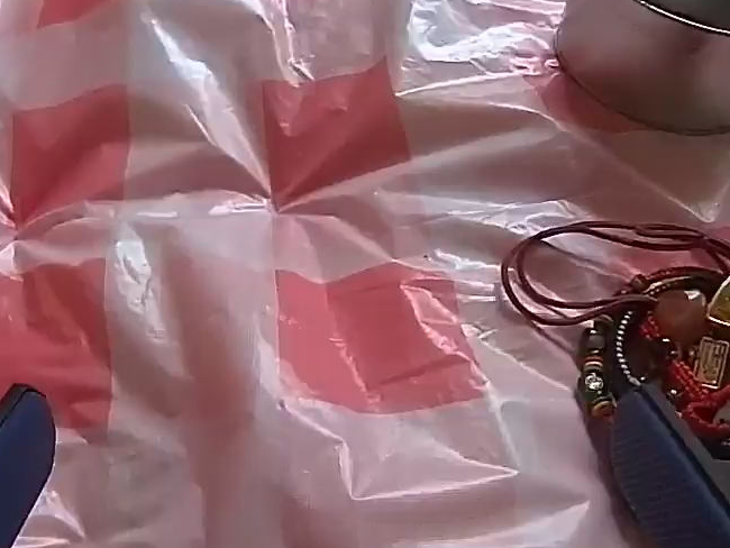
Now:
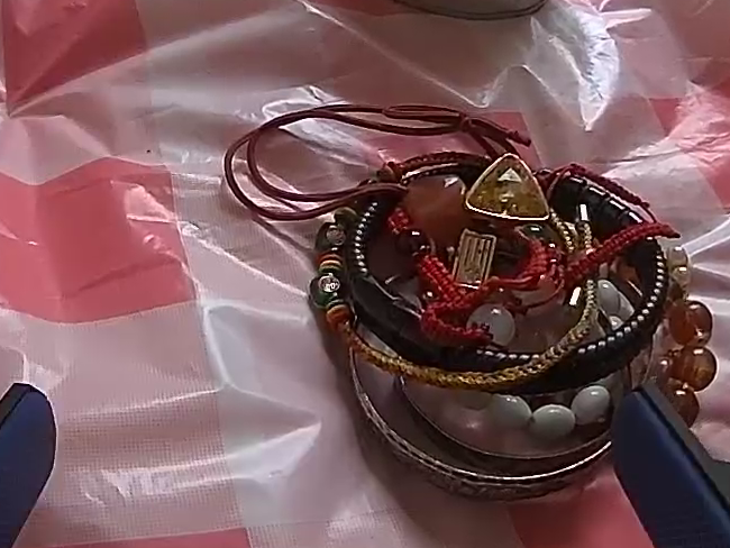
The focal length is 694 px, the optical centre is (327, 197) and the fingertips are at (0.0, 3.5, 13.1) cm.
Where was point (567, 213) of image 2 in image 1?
out of view
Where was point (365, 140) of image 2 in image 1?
[613, 253]
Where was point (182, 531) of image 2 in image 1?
out of view
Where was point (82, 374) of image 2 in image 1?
[393, 458]
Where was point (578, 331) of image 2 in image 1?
out of view
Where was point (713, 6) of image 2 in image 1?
out of view
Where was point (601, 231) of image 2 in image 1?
out of view
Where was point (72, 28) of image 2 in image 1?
[335, 132]
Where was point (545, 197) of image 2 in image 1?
out of view
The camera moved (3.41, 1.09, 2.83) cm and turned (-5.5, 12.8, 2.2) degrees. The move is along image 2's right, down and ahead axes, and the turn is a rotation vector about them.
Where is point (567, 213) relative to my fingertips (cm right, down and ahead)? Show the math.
Same point in image 1: out of view, so can't triangulate
Estimated depth: about 17.2 cm
Right of the camera: about 6.2 cm
Down from the camera: about 0.4 cm
Offset = (right, down, depth) - fingertips = (6.2, 0.4, 17.2) - (0.0, 3.5, 13.1) = (6.2, -3.1, 4.1) cm
Between the fingers? no
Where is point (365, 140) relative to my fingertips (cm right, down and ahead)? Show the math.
Same point in image 1: (613, 253)
Lens distortion: too large to triangulate
Estimated depth: about 20.7 cm
Right of the camera = (x - centre x) * depth / focal length = (365 - 327) * 20.7 / 694 = 1.1 cm
Down from the camera = (y - centre y) * depth / focal length = (140 - 197) * 20.7 / 694 = -1.7 cm
Offset = (right, down, depth) - fingertips = (1.1, -1.7, 20.7) - (0.0, 3.5, 13.1) = (1.1, -5.2, 7.6) cm
Between the fingers? no
